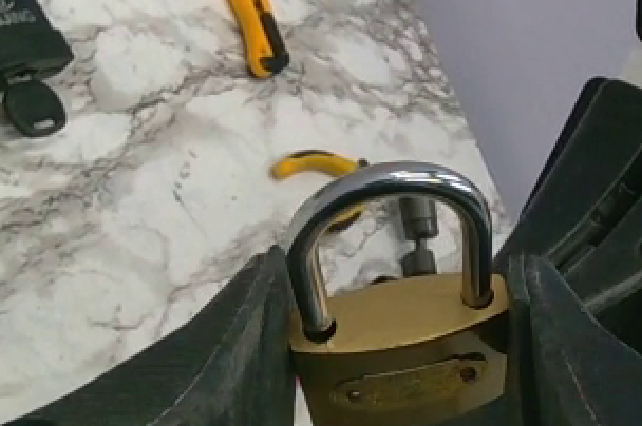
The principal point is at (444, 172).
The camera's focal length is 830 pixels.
- What are the camera-frame x, y, z coordinates of the small brass padlock, in metres? The axes are x right, y down, z forward.
= (-0.007, 0.027, 0.127)
- Please state where the black-headed key is relative to the camera as three numbers (x, y, z) in metres, using axes x right, y down, z forward.
= (-0.195, -0.031, 0.390)
